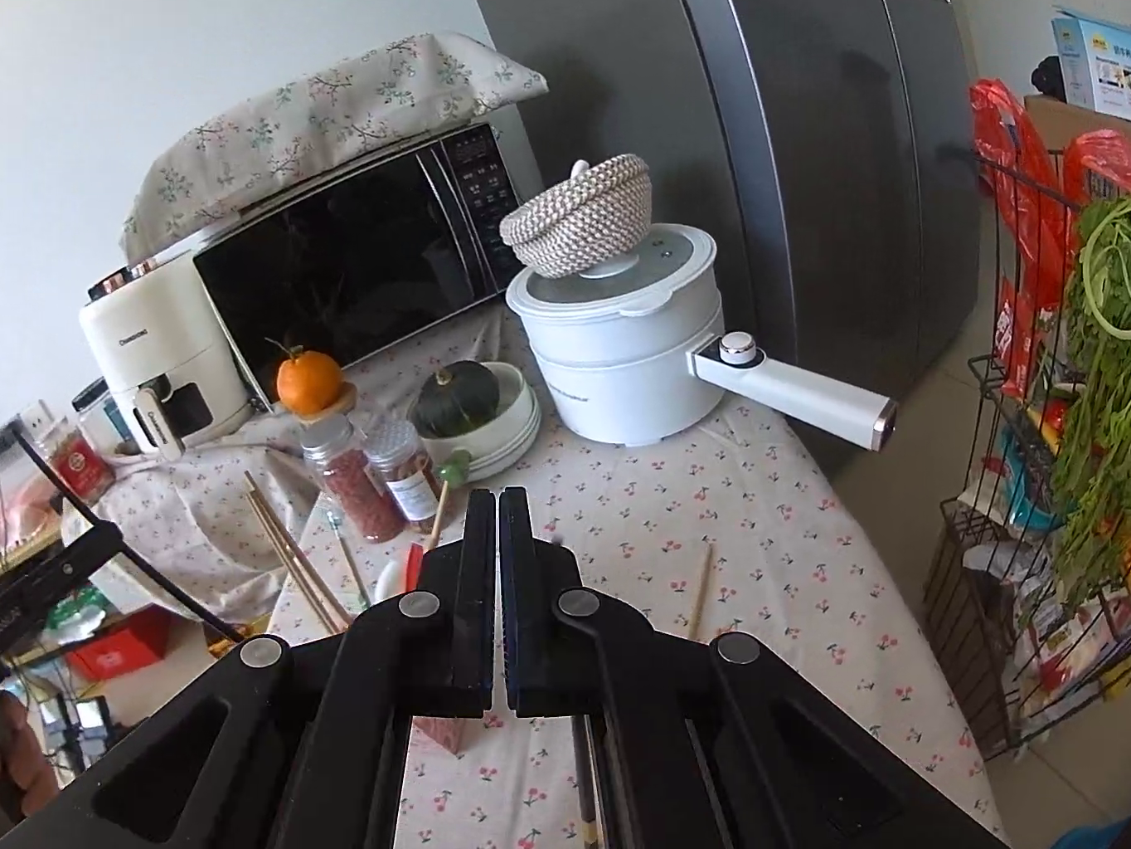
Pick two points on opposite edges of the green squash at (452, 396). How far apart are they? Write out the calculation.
Physical size ≈ 8.0 cm
Edges: (440, 369), (468, 431)
Size in the image = √((468 - 440)² + (431 - 369)²) = 68 px
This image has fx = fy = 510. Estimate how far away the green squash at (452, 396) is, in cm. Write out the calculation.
Distance = focal length · physical size / size in the image = 510 · 8.0 / 68 = 60.0 cm
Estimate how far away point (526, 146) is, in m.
0.97
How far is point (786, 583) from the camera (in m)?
0.34
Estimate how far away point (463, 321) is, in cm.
78.4
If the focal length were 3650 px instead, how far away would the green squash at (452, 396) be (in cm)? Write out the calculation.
Distance = focal length · physical size / size in the image = 3650 · 8.0 / 68 = 429.4 cm
